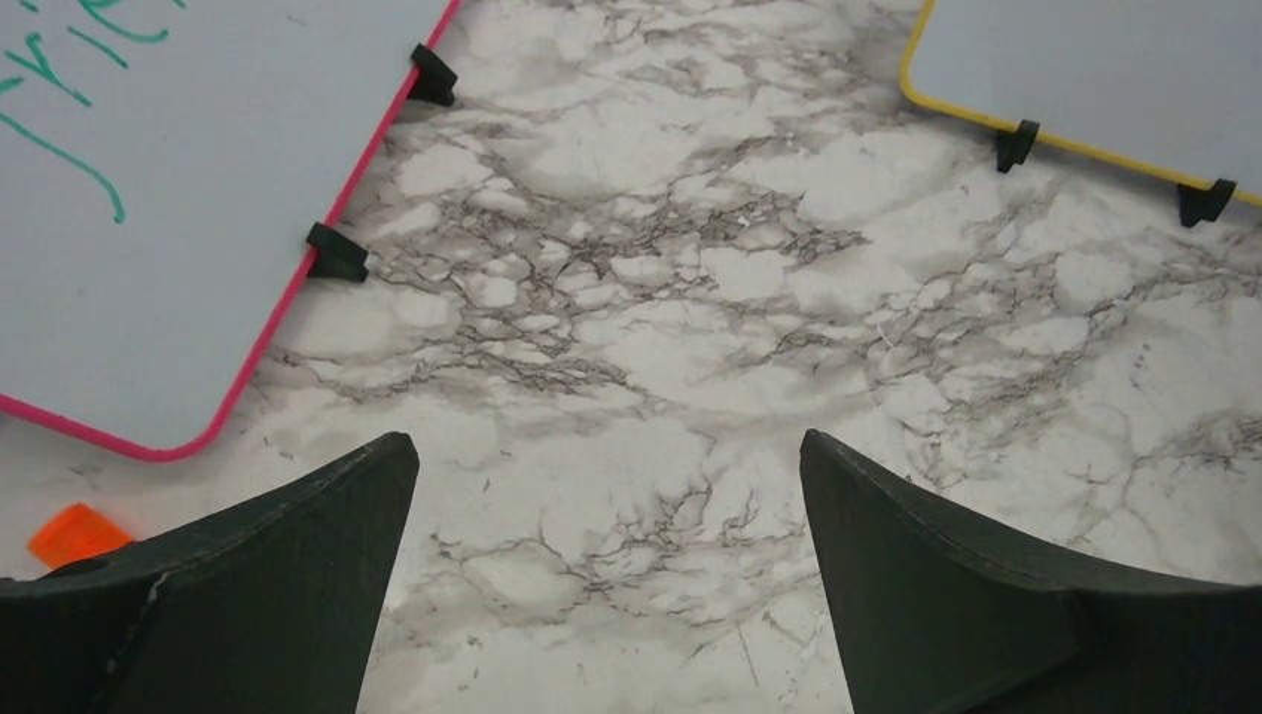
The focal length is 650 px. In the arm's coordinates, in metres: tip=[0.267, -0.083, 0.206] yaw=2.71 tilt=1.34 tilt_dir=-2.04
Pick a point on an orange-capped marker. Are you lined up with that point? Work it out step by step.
Orange-capped marker: at (76, 536)
Where the gripper would land, going straight down: (558, 576)
Offset right in the picture ~ -0.214 m
Offset up in the picture ~ 0.010 m
Picture right, in the arm's axes = (cos(yaw), sin(yaw)) = (cos(2.71), sin(2.71)) = (-0.908, 0.418)
Picture up, in the arm's axes = (-sin(yaw), cos(yaw)) = (-0.418, -0.908)
Move = offset right * picture right + offset up * picture up = -0.214 * (-0.908, 0.418) + 0.010 * (-0.418, -0.908) = (0.190, -0.099) m
Goal = tip + move = (0.267, -0.083) + (0.190, -0.099) = (0.457, -0.182) m
Length of the move = sqrt(0.190**2 + (-0.099)**2) = 0.214 m
Lined up (within 0.02 m)? 0.214 >= 0.02, so no
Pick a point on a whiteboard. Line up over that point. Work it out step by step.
Whiteboard: at (195, 110)
Where the gripper would land, going straight down: (558, 576)
Offset right in the picture ~ -0.186 m
Offset up in the picture ~ 0.194 m
Picture right, in the arm's axes = (cos(yaw), sin(yaw)) = (cos(2.71), sin(2.71)) = (-0.908, 0.418)
Picture up, in the arm's axes = (-sin(yaw), cos(yaw)) = (-0.418, -0.908)
Move = offset right * picture right + offset up * picture up = -0.186 * (-0.908, 0.418) + 0.194 * (-0.418, -0.908) = (0.088, -0.254) m
Goal = tip + move = (0.267, -0.083) + (0.088, -0.254) = (0.355, -0.337) m
Length of the move = sqrt(0.088**2 + (-0.254)**2) = 0.269 m
Already lined up (within 0.02 m)? 0.269 >= 0.02, so no
